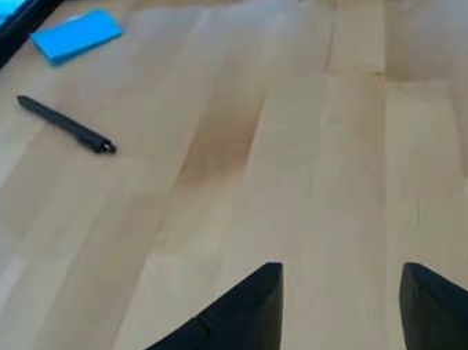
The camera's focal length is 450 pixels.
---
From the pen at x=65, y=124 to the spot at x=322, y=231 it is 23.7 centimeters.
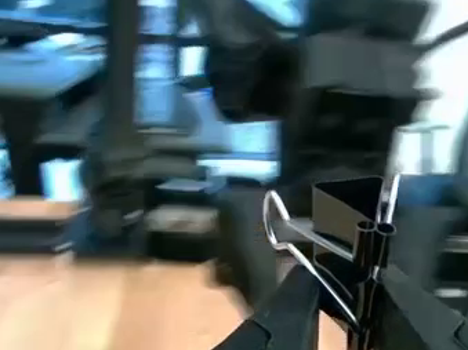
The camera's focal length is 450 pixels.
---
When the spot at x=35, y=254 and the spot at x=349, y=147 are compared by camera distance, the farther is the spot at x=35, y=254.
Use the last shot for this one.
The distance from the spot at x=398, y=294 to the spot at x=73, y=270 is 56.7 centimeters.
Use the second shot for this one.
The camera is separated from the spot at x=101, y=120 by 57.0 centimeters.
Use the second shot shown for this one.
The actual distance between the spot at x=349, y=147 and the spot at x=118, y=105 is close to 39.8 centimeters.
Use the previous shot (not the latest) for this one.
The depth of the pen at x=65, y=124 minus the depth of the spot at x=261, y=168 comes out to 8.2 centimeters.
